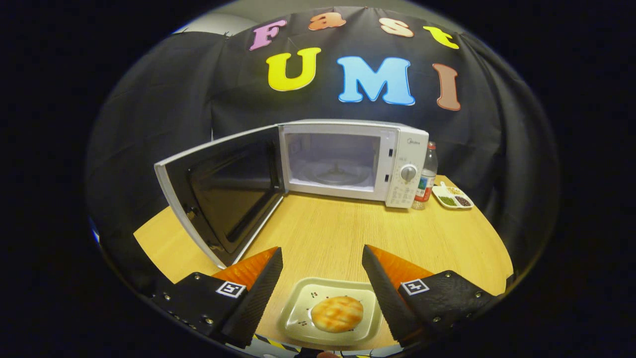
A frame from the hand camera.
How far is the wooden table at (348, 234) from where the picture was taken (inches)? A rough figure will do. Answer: 13 inches
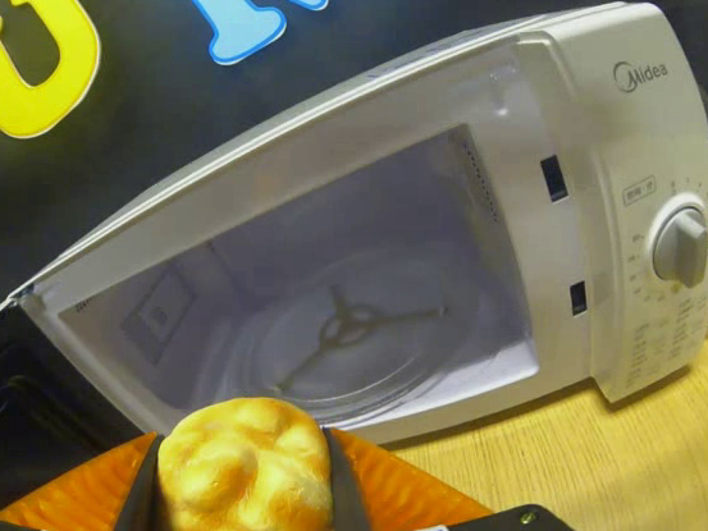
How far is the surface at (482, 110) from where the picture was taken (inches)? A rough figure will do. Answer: 6 inches
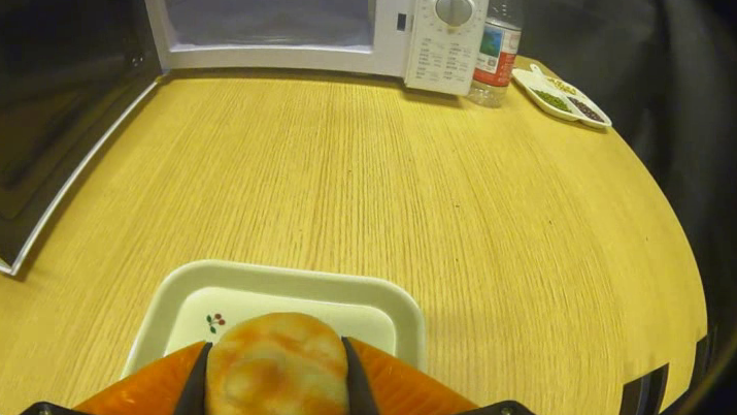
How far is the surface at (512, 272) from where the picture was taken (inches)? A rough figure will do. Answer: 9 inches
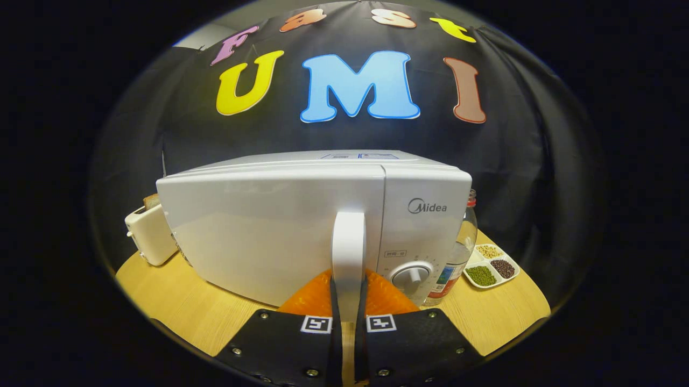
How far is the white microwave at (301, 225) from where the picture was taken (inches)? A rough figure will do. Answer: 5 inches
